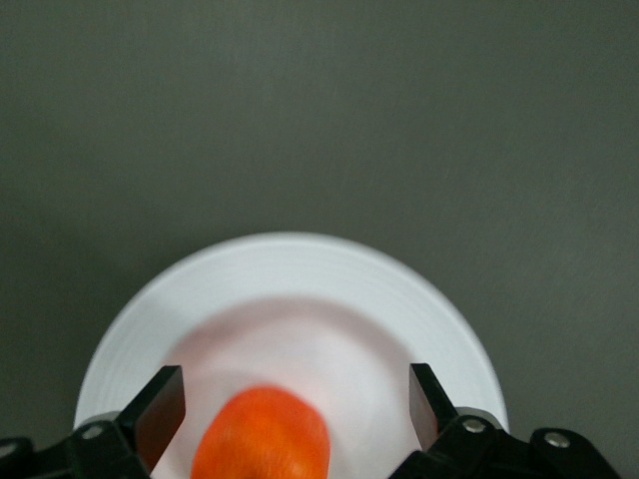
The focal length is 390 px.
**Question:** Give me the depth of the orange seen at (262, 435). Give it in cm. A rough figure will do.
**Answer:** 17 cm

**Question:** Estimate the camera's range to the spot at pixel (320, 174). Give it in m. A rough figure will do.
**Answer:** 0.23 m

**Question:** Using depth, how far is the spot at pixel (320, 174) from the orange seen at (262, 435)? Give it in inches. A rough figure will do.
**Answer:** 6 in

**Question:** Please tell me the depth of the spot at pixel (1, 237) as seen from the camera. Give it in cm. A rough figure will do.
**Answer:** 23 cm

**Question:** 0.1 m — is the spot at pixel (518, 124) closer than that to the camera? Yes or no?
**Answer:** no

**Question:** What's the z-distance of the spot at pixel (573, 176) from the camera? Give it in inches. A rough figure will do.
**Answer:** 9 in

